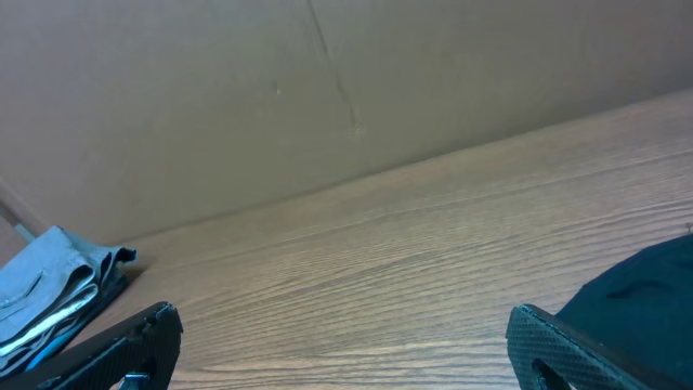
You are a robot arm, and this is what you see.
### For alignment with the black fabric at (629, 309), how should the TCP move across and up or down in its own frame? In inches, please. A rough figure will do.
right 8 inches and down 4 inches

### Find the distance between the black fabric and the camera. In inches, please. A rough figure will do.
about 10 inches

